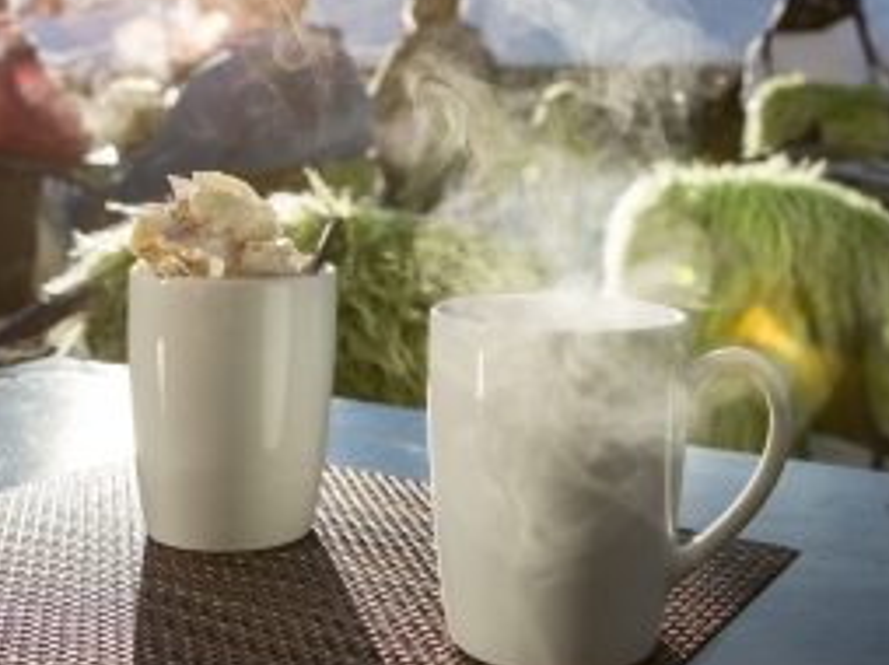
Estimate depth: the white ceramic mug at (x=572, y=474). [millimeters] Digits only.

568

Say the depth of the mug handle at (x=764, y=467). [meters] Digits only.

0.591

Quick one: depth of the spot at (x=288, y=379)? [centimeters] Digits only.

63.6

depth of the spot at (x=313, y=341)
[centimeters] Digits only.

64.0

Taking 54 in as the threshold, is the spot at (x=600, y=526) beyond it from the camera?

Nope

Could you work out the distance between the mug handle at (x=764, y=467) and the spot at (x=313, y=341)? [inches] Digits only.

5.7

